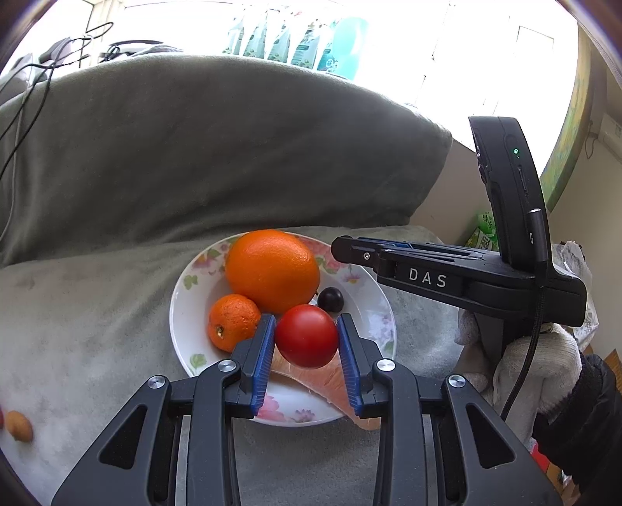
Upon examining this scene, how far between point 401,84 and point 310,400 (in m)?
1.430

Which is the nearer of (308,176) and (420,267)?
(420,267)

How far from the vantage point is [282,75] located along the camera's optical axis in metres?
0.185

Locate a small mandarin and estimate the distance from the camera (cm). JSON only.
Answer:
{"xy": [233, 321], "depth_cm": 14.4}

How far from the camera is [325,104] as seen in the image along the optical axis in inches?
8.79

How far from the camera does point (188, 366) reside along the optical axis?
0.123 meters

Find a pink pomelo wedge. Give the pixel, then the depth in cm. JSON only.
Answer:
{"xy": [331, 385], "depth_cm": 13.6}

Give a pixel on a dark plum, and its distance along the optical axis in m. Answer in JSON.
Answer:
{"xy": [331, 299], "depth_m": 0.209}

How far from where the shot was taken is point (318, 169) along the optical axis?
0.280 meters

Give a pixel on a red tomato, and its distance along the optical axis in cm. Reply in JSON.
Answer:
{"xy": [306, 336], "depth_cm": 10.3}

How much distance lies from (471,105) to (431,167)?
1.566 m

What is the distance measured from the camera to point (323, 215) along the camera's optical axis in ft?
1.090

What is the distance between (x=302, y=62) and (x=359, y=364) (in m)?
0.667

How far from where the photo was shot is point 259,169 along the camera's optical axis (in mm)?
250

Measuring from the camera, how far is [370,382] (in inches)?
2.75

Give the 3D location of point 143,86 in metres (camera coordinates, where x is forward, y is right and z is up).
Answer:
(0.133, -0.145, 0.153)

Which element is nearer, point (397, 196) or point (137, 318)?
point (137, 318)

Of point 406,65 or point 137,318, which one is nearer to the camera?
point 137,318

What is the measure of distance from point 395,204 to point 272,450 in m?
0.379

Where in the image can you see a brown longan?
(19, 426)

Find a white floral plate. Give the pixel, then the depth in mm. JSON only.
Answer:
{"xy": [186, 311], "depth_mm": 155}

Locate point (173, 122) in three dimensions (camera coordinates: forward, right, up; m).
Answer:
(0.173, -0.126, 0.128)

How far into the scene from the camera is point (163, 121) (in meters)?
0.167
